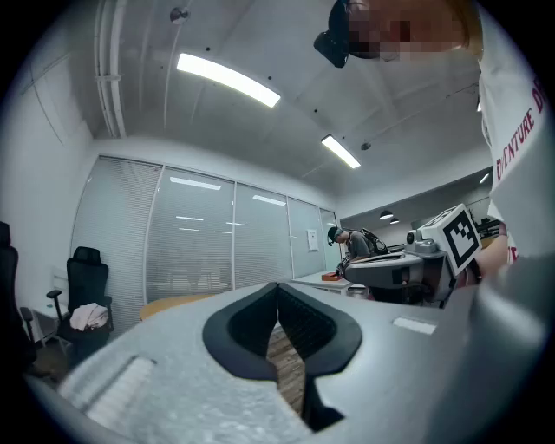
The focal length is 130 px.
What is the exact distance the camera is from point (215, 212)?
5.855 feet

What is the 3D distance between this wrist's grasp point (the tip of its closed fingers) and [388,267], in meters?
0.12

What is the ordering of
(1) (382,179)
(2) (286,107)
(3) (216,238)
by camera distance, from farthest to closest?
(1) (382,179), (2) (286,107), (3) (216,238)

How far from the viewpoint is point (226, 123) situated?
7.315 feet

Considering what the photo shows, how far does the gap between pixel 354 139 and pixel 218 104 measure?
313.9cm

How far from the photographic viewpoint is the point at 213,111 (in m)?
1.94

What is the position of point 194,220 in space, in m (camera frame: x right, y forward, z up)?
(-1.109, 1.582, -0.013)

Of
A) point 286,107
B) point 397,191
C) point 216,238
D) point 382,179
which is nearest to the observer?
point 216,238

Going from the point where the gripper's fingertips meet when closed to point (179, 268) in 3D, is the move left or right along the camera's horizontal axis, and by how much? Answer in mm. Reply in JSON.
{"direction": "left", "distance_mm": 1192}

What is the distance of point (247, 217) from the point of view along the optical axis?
2080 millimetres

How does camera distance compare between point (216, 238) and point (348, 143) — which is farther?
point (348, 143)

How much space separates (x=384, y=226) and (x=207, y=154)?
275.92 inches

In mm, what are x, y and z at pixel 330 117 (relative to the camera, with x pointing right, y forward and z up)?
(1127, 2238, 2169)

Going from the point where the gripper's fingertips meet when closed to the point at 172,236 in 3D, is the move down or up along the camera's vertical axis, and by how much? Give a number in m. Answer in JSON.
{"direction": "down", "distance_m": 0.153}

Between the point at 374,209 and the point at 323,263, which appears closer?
the point at 323,263

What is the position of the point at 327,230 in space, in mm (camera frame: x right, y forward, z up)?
(1383, 3490, -292)

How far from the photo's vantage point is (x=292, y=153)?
314.2cm

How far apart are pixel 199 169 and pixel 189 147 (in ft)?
1.49

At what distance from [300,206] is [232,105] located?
2524 mm

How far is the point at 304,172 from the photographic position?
3.53m

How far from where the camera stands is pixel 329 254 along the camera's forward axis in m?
3.23

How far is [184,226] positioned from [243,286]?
3.762ft

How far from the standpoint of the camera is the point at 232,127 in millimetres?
2342

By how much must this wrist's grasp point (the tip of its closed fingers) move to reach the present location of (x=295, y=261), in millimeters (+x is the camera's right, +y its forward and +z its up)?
(331, 2314, -747)

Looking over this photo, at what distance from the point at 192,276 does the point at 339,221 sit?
159.68 inches

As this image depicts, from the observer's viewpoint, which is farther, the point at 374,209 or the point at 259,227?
the point at 374,209

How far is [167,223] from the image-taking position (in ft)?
4.46
